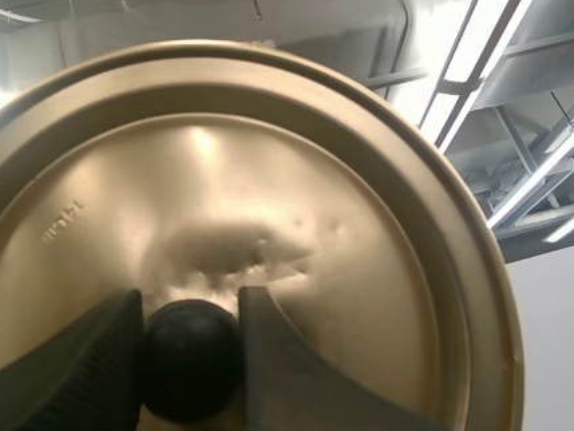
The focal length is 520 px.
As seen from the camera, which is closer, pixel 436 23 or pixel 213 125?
pixel 213 125

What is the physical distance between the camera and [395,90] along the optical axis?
7.220ft

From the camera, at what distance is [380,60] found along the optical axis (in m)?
2.008

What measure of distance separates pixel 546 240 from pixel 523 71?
2844mm

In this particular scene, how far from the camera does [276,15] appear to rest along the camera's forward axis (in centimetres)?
178.4

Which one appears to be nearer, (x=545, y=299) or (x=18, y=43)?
(x=545, y=299)

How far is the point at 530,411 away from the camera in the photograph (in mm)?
441

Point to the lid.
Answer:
(214,171)

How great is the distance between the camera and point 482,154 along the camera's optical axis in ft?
12.895

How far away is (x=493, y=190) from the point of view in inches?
168.95

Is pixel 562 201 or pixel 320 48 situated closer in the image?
pixel 320 48

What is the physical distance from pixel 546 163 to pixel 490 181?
2.191 ft

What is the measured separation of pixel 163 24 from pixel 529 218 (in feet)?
12.961

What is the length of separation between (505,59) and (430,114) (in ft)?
1.271

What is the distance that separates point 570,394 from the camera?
445mm

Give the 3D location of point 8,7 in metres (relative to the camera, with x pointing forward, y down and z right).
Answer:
(2.008, -0.857, -1.146)

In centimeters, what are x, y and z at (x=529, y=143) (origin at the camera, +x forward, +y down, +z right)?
(393.9, -53.4, 178.5)

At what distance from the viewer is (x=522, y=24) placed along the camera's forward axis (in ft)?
6.743
